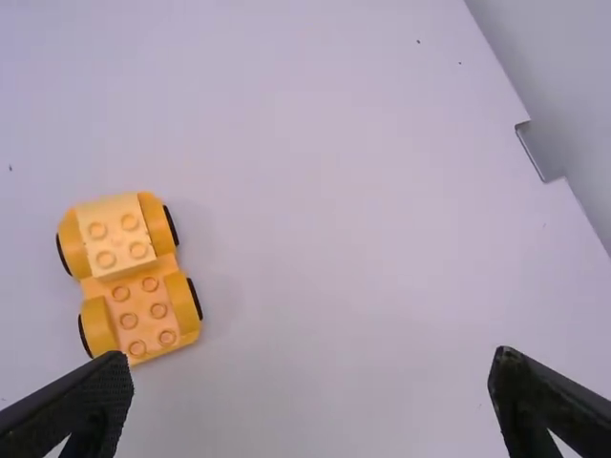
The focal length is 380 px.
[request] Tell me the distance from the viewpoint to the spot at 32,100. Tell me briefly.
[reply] 24.1 cm or so.
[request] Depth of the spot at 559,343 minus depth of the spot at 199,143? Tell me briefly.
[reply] by 4.1 cm
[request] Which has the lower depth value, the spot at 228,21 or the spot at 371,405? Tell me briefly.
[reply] the spot at 371,405
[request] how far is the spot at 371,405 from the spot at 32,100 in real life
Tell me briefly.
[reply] My estimate is 30.0 cm.
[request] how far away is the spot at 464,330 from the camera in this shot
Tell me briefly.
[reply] Estimated at 28.5 cm.
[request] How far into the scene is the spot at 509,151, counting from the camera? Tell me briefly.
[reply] Its depth is about 35.6 cm.
